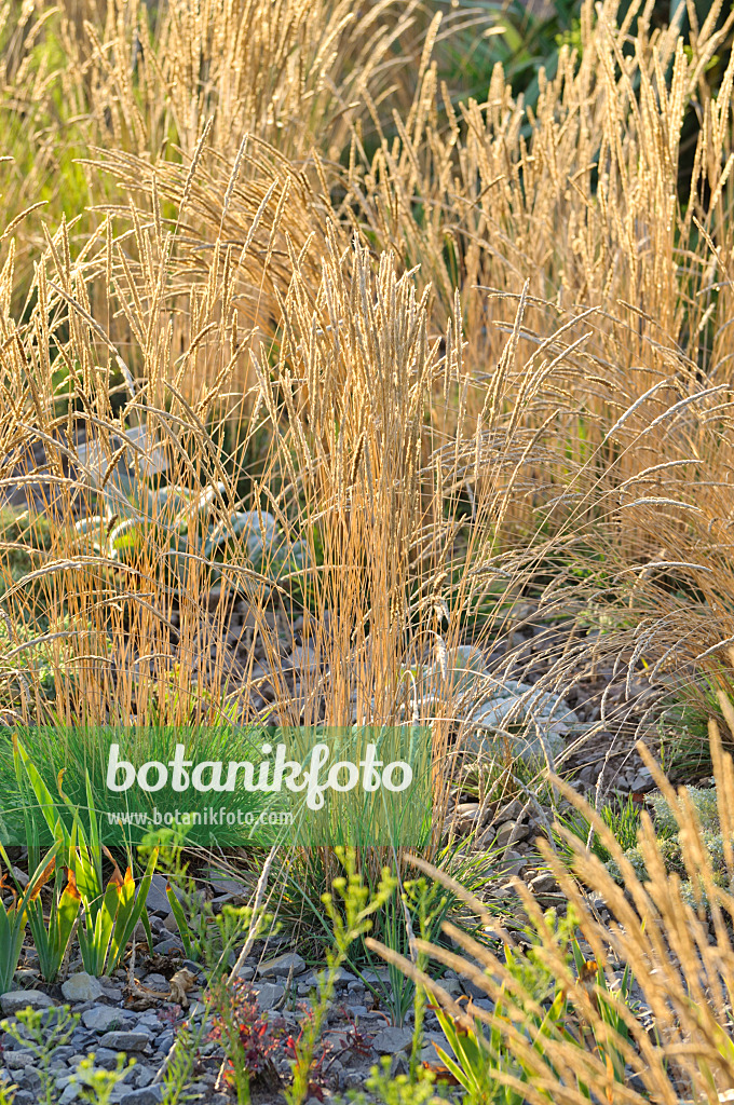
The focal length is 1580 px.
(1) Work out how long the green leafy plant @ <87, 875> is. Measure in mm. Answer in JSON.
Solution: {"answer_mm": 330}
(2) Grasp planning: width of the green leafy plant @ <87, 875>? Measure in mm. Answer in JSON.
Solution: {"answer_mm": 188}
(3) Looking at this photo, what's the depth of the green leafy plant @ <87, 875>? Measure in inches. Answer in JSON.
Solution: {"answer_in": 86.3}
